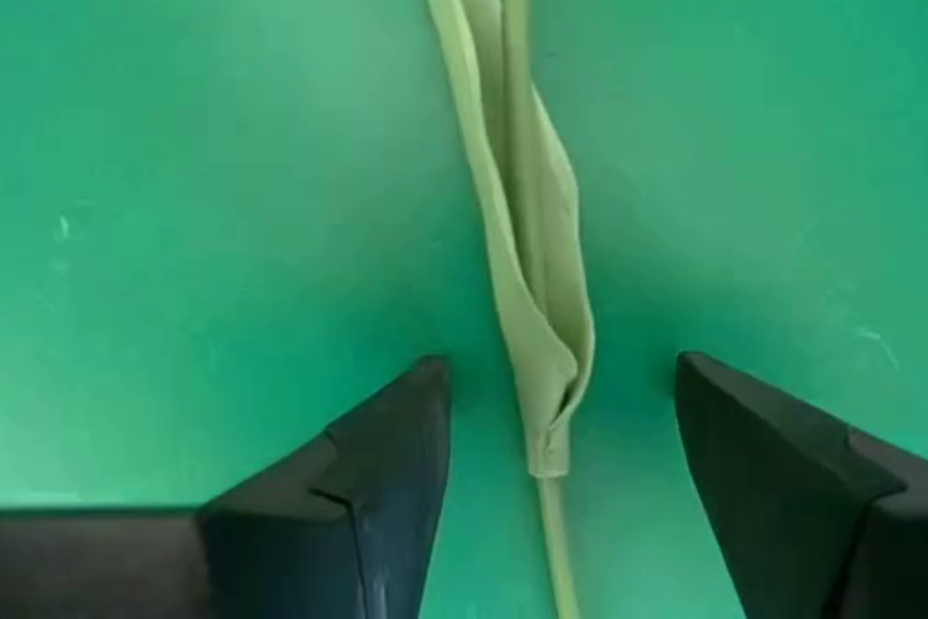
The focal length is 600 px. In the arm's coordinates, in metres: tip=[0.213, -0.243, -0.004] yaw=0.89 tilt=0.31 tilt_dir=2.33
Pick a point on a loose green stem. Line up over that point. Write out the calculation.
Loose green stem: pixel (537, 290)
Going straight down, the gripper lands at: (554, 385)
Gap right in the image ≈ -0.004 m
Gap up in the image ≈ 0.017 m
Image right, in the arm's axes = (cos(yaw), sin(yaw)) = (cos(0.89), sin(0.89)) = (0.629, 0.777)
Image up, in the arm's axes = (-sin(yaw), cos(yaw)) = (-0.777, 0.629)
Move = gap right * image right + gap up * image up = -0.004 * (0.629, 0.777) + 0.017 * (-0.777, 0.629) = (-0.016, 0.008) m
New position = tip + move = (0.213, -0.243) + (-0.016, 0.008) = (0.197, -0.235) m
Length of the move = sqrt((-0.016)^2 + 0.008^2) = 0.018 m
Lined up before the move (within 0.02 m)? 0.018 < 0.02, so yes
